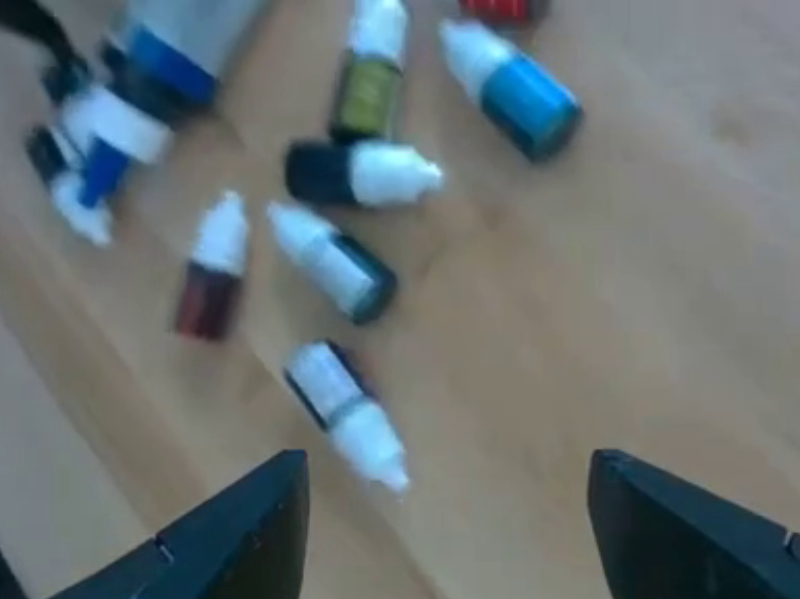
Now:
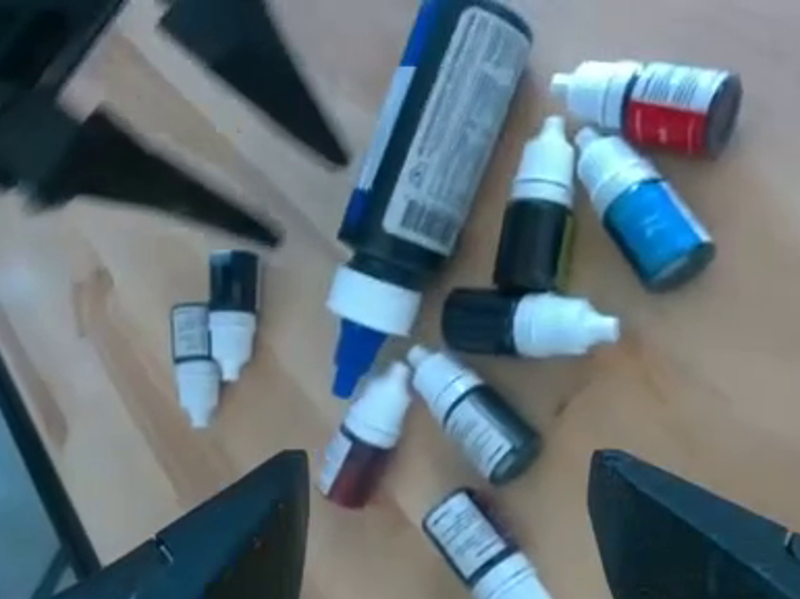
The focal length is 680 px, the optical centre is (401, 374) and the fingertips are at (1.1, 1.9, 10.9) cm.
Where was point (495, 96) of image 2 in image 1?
out of view
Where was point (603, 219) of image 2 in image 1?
[481, 94]
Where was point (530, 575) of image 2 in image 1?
[383, 420]
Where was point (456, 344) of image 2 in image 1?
[298, 192]
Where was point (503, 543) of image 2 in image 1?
[360, 391]
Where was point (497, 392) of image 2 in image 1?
[356, 242]
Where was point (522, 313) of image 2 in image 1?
[359, 163]
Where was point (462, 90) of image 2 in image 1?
out of view
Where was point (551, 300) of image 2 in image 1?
[386, 151]
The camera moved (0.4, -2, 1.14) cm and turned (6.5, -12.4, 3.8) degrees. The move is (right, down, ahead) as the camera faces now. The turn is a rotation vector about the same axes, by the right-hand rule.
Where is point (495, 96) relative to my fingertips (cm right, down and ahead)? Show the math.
Match in image 1: out of view, so can't triangulate
Depth by eye ≈ 18.5 cm
Right of the camera = (x − centre x) × depth ÷ focal length = (495 − 401) × 18.5 ÷ 680 = 2.6 cm
Down from the camera = (y − centre y) × depth ÷ focal length = (96 − 374) × 18.5 ÷ 680 = -7.6 cm
Offset = (right, down, depth) − fingertips = (2.6, -7.6, 18.5) − (1.1, 1.9, 10.9) = (1.5, -9.5, 7.6) cm
Between the fingers? no
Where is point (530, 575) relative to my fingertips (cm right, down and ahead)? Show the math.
Match in image 1: (383, 420)
Lens distortion: small
Corrected for the turn = (383, 420) rotated by (-6.5, 12.4, -3.8) degrees = (538, 496)
Shift in y = 496 − 575 = -79 px
Pixels from centre = 496 − 374 = 122 px
Depth = (focal length × move down − pixels from centre × move ahead) ÷ shift = (680 × (-2) − 122 × 1.14) ÷ (-79) = (-1360 − 139.08) ÷ (-79) = -1499.08 ÷ (-79) = 19.0 cm
Right of the camera = (x − centre x) × depth ÷ focal length = (530 − 401) × 19.0 ÷ 680 = 3.6 cm
Down from the camera = (y − centre y) × depth ÷ focal length = (575 − 374) × 19.0 ÷ 680 = 5.6 cm
Offset = (right, down, depth) − fingertips = (3.6, 5.6, 19.0) − (1.1, 1.9, 10.9) = (2.5, 3.7, 8.1) cm
Between the fingers? no
